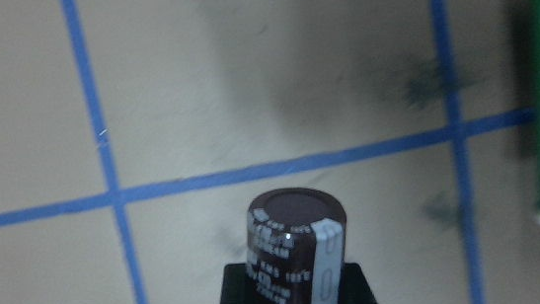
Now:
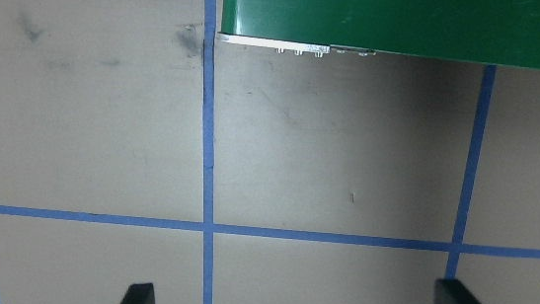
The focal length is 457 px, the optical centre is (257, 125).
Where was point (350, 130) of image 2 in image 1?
out of view
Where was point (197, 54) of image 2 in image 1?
[454, 225]
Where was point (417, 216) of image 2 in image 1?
out of view
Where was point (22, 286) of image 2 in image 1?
out of view
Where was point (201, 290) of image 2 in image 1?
out of view
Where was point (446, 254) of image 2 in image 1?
out of view
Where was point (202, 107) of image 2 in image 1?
[473, 288]
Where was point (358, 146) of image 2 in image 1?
out of view
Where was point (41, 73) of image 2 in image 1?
hidden
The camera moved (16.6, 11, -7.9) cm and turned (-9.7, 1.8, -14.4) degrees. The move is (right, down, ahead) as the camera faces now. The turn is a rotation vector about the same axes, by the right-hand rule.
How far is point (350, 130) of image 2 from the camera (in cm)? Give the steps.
Same point in image 1: out of view, so can't triangulate
Depth ~ 41.6 cm
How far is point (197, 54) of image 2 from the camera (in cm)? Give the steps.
Same point in image 1: (454, 225)
Lens distortion: small
With the camera's turn undone = (454, 225) rotated by (9.7, -1.8, 14.4) degrees = (412, 188)
Shift in x = 412 - 197 = 215 px
Pixels from centre = 412 - 257 = 155 px
Depth = (focal length * move right - pixels from centre * move ahead) / shift = (457 * 16.6 - 155 * (-7.9)) / 215 = (7586.2 - (-1224.5)) / 215 = 8810.7 / 215 = 41.0 cm
